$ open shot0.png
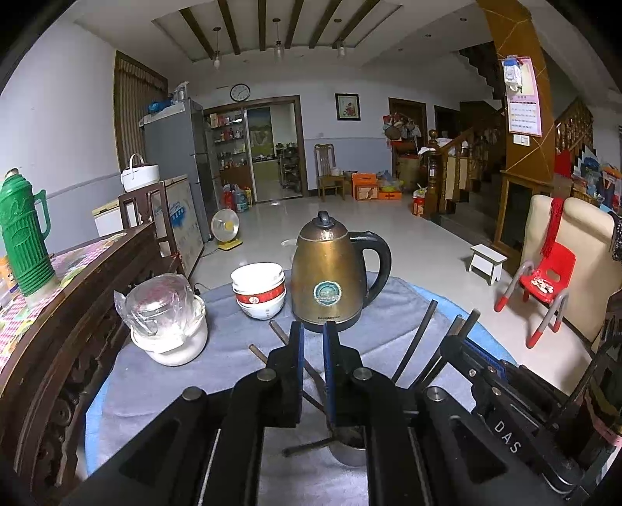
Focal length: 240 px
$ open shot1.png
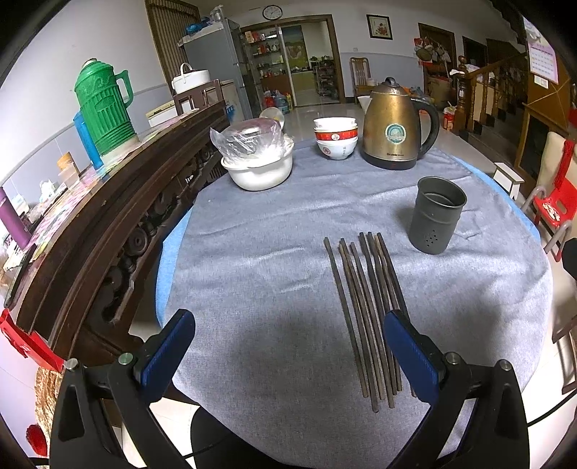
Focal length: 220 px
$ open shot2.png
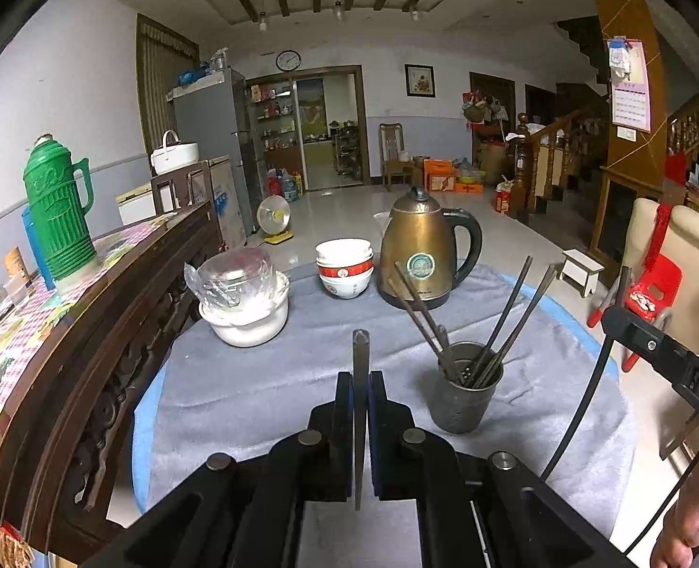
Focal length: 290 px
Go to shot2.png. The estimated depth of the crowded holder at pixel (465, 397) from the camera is 0.29m.
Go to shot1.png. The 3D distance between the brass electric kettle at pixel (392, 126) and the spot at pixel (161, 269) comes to 0.60m.
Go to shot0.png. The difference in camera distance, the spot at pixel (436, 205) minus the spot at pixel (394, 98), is -0.98m.
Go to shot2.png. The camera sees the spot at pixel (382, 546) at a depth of 0.22m.
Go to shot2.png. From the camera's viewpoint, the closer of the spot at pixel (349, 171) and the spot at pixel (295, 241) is the spot at pixel (295, 241).
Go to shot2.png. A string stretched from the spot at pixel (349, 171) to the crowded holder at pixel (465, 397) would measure 5.04m.
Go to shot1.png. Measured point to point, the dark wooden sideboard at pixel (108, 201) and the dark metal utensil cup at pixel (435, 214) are 0.53m apart.
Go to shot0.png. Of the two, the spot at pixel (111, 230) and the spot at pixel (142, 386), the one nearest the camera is the spot at pixel (142, 386).
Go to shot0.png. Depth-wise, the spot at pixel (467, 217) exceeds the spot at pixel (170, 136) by 0.33m.
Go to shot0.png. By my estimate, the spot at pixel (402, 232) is 2.60m from the camera.
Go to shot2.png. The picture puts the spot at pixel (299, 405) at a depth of 0.40m.
